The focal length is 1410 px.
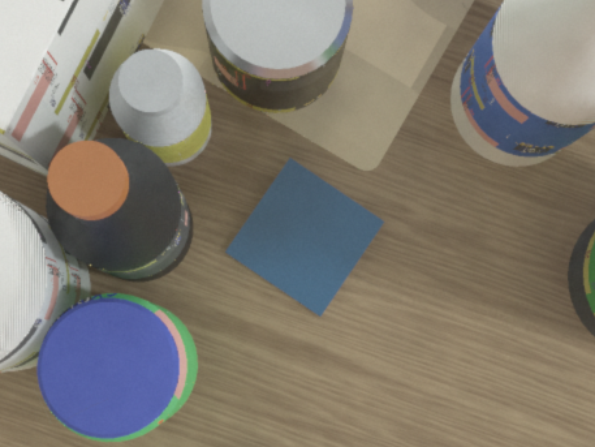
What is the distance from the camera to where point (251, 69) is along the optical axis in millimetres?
687

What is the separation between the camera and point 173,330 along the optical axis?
2.199ft

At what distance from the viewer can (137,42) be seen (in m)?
0.781

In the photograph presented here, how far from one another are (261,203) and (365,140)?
0.227 ft

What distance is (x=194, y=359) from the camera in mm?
745

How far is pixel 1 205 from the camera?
56.3 centimetres

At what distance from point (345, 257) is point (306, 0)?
16.2cm

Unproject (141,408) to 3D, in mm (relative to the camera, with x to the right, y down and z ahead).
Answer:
(-71, 84, 648)

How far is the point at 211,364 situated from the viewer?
78.2cm

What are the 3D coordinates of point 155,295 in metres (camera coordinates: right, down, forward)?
(-0.078, 0.040, 0.785)

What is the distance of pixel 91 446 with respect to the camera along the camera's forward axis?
0.777 meters

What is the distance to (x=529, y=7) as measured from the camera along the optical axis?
23.49 inches

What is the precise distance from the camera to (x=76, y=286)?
2.380ft

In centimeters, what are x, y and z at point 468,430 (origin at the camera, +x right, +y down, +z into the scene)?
(9.5, 11.5, 78.2)
